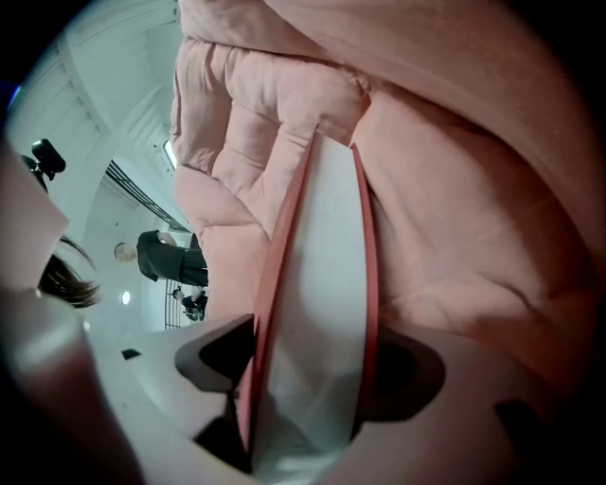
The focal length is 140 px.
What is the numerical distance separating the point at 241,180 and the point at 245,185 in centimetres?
1.5

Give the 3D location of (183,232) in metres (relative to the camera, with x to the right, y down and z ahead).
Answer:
(-4.419, -0.444, 4.313)

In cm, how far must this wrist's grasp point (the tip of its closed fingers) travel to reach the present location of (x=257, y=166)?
30.9

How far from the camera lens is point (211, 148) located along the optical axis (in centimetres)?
28.8

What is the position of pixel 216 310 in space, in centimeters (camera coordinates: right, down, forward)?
(-18.3, 13.7, 25.6)

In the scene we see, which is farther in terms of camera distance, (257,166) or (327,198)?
(257,166)

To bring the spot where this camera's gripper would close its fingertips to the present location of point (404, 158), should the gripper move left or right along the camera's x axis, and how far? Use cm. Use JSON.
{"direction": "right", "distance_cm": 7.3}

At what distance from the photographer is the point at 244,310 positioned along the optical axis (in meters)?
0.260

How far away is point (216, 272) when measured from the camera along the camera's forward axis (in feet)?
0.970

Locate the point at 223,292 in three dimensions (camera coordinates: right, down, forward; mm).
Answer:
(-169, 101, 271)

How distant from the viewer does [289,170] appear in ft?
0.753

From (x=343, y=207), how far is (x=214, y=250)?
0.345m

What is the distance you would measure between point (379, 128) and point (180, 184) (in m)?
0.552

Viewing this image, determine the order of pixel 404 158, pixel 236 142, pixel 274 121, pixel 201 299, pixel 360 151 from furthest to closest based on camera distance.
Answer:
1. pixel 201 299
2. pixel 236 142
3. pixel 274 121
4. pixel 360 151
5. pixel 404 158

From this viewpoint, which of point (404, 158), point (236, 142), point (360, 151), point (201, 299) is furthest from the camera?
point (201, 299)

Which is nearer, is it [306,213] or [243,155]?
[306,213]

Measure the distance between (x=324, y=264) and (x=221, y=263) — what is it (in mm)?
308

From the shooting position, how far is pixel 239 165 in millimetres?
288

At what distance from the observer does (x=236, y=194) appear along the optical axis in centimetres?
34.6

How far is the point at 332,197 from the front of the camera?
8.9cm

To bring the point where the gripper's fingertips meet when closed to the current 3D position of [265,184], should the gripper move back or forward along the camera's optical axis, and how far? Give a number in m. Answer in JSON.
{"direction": "forward", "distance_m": 0.187}

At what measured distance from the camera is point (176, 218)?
3.486m

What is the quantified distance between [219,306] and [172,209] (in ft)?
15.104

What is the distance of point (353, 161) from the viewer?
0.103m

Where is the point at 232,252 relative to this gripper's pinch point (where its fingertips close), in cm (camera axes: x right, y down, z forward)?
(-16.0, -3.5, 20.7)

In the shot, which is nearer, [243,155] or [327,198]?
[327,198]

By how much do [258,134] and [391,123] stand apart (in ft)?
0.820
